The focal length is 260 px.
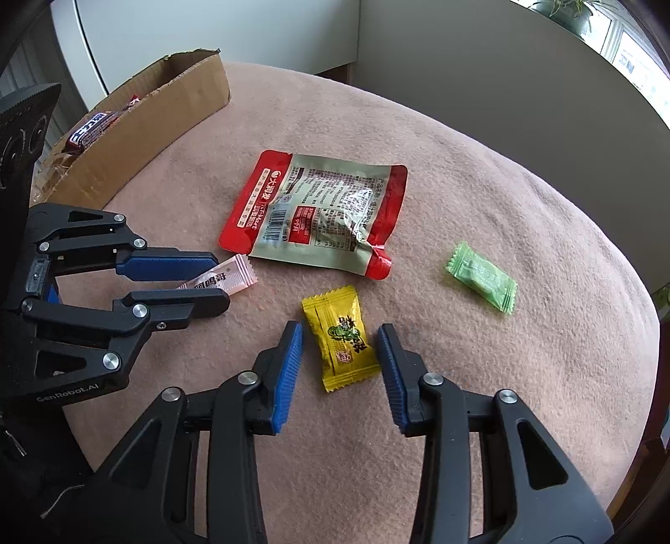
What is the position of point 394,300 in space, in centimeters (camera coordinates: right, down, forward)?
(2.9, 1.8, 12.7)

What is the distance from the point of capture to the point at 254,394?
0.230ft

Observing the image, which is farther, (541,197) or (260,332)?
(541,197)

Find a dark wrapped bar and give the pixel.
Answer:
(90, 125)

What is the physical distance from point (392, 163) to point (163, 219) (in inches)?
6.75

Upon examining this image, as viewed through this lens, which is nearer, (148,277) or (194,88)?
(148,277)

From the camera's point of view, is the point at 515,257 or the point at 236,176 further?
the point at 236,176

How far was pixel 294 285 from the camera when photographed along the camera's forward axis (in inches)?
5.21

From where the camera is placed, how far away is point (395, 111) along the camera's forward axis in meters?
0.202

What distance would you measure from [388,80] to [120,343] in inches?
29.66

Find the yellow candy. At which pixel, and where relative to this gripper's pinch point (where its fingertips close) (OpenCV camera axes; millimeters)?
[341, 339], offset (2, -2, -14)

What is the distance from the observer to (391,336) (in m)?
0.104

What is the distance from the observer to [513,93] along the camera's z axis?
358 mm

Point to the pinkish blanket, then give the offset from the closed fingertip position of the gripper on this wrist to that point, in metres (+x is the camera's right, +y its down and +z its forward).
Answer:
[460,376], offset (0.061, 0.019, -0.021)

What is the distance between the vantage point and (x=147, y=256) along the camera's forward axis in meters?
0.107

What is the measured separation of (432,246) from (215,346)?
0.131 m

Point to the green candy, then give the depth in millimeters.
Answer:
(481, 275), 125 millimeters

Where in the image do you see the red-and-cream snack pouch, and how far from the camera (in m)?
(322, 209), 0.136 m

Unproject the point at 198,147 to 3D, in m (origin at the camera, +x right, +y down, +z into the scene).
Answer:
(-0.121, -0.102, 0.187)

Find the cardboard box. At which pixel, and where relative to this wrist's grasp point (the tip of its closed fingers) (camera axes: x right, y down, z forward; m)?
[167,121], offset (-0.155, -0.166, 0.042)

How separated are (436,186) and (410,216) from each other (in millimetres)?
34

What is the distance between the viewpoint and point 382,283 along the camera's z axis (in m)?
0.131

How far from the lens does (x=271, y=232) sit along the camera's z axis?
14.0cm
